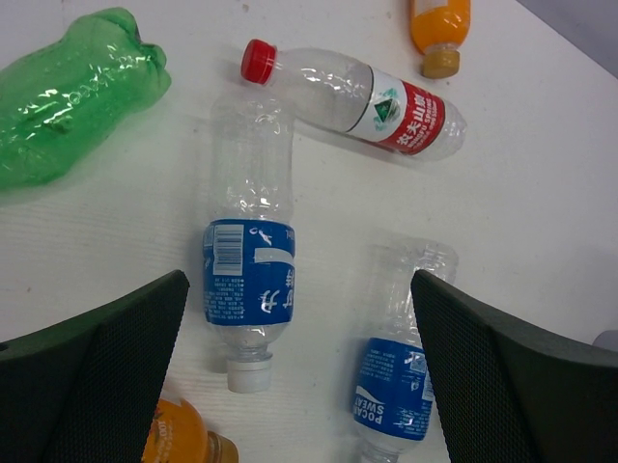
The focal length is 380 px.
[request] From the camera's view, to sweep the orange bottle at (440, 21) away from the gripper, do you sweep to the right?
[reply] yes
[request] If the items were listed from top to bottom as they appear in the image, would the blue-labelled bottle at (249, 233) come after the green bottle at (68, 92)?
[reply] yes
[request] Which edge should a side-to-side scan start from, left or right, if the green bottle at (68, 92) is meant to come after the blue-labelled bottle at (249, 233)?
[reply] right
[request] Mirror this picture across its vertical midline: is the green bottle at (68, 92) now left or right of centre?
[reply] right
[request] Project the centers of the blue-labelled bottle at (249, 233) and the orange bottle at (440, 21) onto the image's horizontal axis. Which end of the resulting interval, right or left, comes from the orange bottle at (440, 21)?
[reply] right
